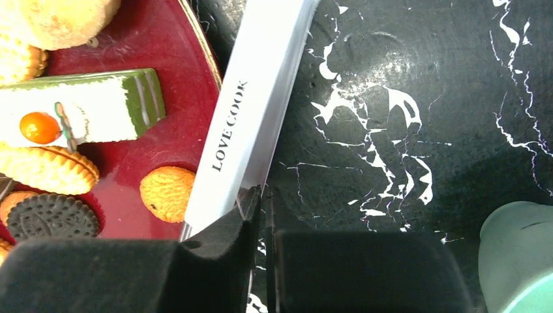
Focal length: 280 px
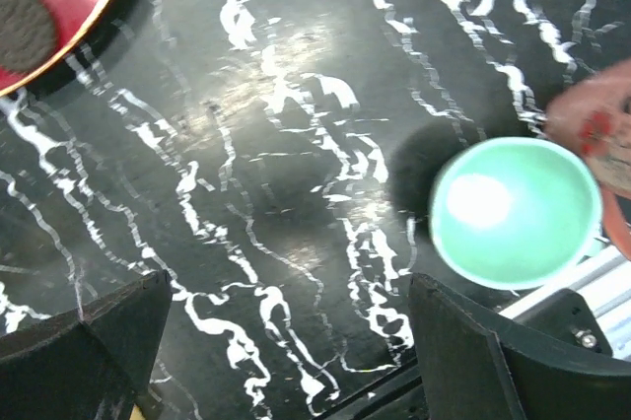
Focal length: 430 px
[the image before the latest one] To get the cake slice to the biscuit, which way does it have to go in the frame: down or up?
down
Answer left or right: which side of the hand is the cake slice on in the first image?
left
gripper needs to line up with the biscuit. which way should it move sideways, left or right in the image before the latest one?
left
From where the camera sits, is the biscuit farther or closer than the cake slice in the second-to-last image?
farther
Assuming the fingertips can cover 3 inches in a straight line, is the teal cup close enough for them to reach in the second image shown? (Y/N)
N
